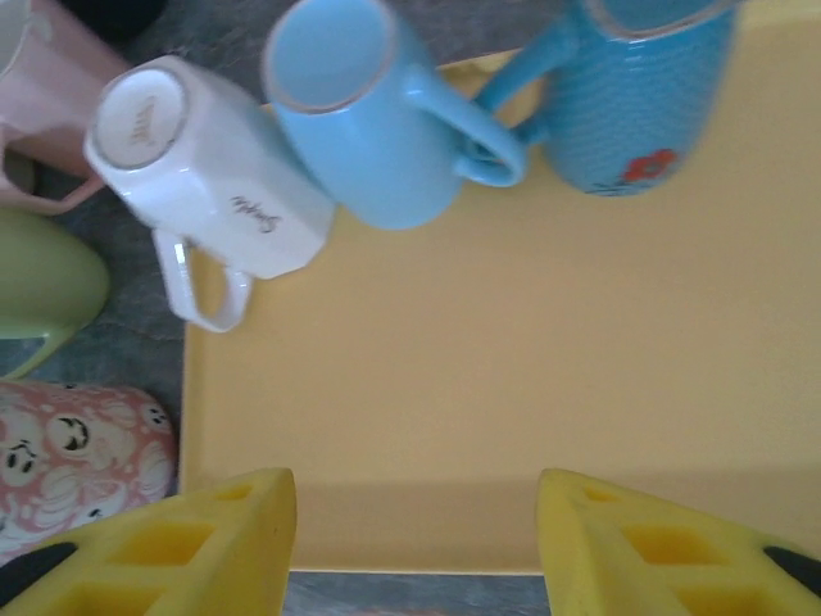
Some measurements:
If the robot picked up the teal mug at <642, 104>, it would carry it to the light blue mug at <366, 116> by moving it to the left in the frame.
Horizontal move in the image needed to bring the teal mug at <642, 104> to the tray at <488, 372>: left.
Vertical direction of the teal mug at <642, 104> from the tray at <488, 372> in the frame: up
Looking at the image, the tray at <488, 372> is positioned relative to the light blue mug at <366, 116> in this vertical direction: down.
